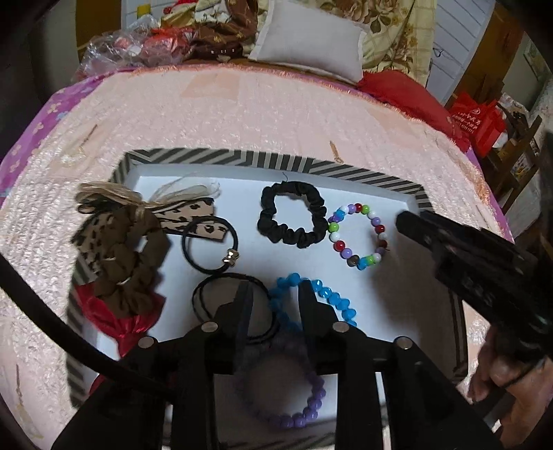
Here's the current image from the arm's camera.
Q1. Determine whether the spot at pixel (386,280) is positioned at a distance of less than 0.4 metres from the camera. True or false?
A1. True.

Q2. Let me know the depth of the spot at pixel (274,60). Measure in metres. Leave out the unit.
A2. 0.534

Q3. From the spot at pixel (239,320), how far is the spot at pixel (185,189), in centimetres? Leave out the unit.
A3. 12.4

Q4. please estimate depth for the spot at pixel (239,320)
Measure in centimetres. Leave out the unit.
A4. 8.6

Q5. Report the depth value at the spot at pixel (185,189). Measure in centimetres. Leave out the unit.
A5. 16.4

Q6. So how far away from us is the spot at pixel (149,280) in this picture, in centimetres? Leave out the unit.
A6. 12.5

